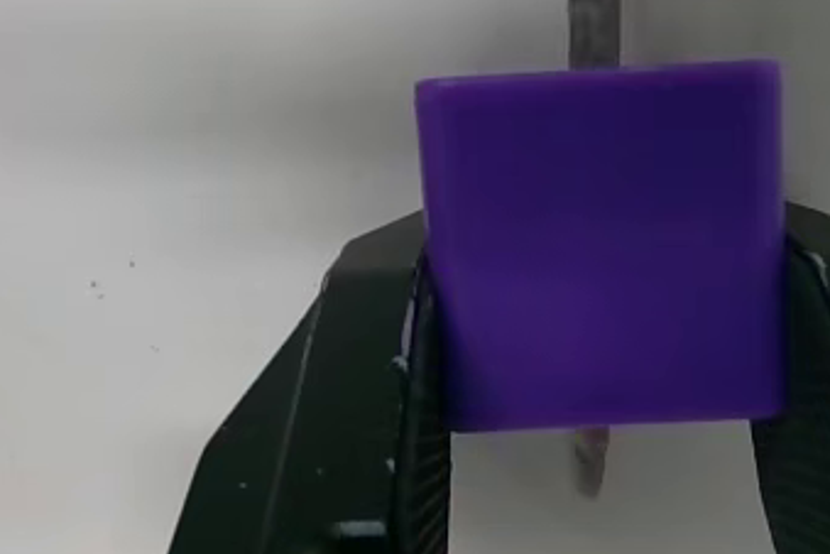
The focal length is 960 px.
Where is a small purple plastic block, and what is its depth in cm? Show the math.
Pixel: (603, 204)
Opposite edges: (429, 256), (781, 238)
Apparent size = √((781 - 429)² + (256 - 238)²) = 352 px
True size ≈ 2.9 cm
Depth = focal length · true size / apparent size = 960 · 2.9 / 352 = 7.9 cm
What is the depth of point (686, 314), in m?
0.077
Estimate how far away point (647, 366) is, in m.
0.078
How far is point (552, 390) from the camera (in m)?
0.079
